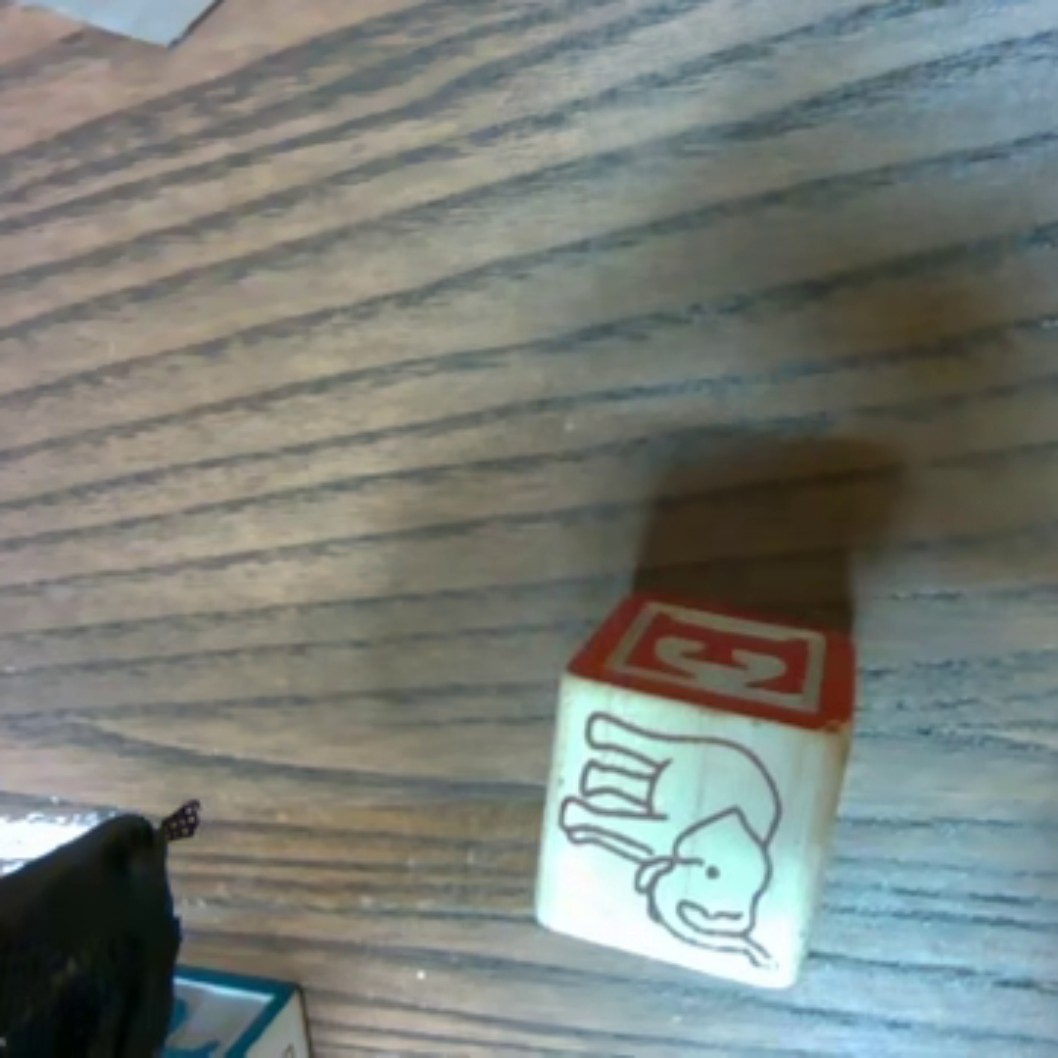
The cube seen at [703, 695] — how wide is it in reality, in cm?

approx. 2.9 cm

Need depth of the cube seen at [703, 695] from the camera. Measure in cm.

approx. 9.7 cm

